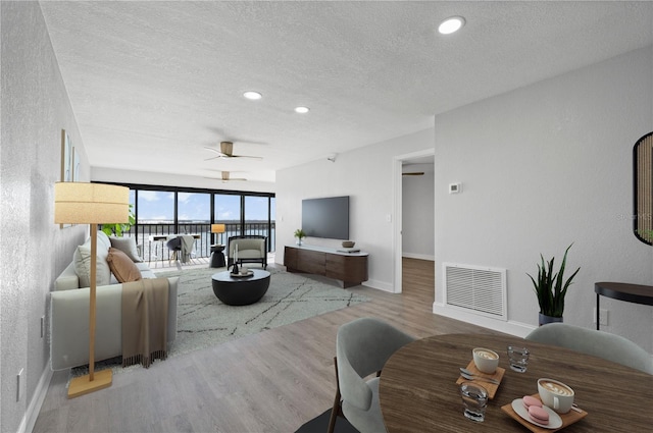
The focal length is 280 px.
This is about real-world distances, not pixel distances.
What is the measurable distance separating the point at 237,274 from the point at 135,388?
199 centimetres

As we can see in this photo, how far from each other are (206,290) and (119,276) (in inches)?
80.3

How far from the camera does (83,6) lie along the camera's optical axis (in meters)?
1.77

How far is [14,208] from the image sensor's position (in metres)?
1.37

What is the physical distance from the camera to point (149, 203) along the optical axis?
318 inches

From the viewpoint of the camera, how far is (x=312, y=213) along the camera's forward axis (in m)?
6.22

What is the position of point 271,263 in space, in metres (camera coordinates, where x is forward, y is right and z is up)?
(7.77, -1.51, -1.30)

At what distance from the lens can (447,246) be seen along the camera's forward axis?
3.49 meters

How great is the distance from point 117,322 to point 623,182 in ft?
14.0

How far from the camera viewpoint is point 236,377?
7.06ft

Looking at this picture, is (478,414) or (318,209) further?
(318,209)

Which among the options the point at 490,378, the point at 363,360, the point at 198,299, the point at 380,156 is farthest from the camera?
the point at 380,156

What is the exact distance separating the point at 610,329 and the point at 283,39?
3525mm

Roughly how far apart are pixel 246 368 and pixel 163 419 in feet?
2.20

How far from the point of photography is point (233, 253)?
645 cm

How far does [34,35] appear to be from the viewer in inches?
65.3

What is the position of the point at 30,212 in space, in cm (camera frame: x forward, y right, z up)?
(164, -173, 2)

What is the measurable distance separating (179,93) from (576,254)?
4200 millimetres

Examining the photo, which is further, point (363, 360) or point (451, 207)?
point (451, 207)

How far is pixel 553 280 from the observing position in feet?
8.02

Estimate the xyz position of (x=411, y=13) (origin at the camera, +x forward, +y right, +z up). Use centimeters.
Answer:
(183, 56, 132)

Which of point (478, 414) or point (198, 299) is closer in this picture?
point (478, 414)

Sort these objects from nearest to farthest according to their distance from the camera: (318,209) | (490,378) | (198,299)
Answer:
(490,378), (198,299), (318,209)
